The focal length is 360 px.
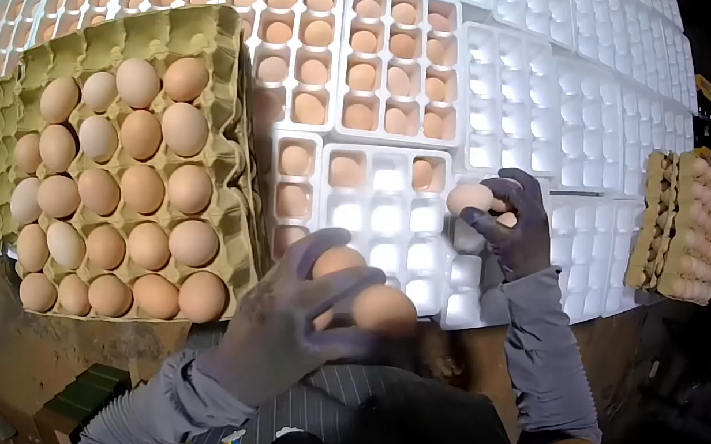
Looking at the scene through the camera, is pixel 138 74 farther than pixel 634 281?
No

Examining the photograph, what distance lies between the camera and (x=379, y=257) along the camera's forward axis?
532mm

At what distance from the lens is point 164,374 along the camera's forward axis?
0.24m

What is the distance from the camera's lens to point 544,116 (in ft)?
1.70

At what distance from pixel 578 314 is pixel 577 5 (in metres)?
0.61

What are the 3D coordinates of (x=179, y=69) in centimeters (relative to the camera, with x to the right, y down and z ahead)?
(-15.5, -12.7, 26.0)

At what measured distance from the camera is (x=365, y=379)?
0.28 m

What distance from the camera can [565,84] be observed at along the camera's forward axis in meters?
0.51

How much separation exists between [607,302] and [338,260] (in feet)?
2.02

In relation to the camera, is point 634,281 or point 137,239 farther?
point 634,281

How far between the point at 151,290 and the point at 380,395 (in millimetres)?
216

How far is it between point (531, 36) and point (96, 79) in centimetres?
63.4

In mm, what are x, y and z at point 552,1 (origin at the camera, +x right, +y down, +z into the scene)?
(376, -401, 494)

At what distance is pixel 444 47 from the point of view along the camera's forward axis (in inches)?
19.36

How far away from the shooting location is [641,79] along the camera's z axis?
54.0cm

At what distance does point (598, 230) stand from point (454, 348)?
970 millimetres

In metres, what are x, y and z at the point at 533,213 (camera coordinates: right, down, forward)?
(0.190, -0.005, 0.347)

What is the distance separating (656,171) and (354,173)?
0.65 metres

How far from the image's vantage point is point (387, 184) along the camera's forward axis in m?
0.52

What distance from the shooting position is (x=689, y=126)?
1.906 feet
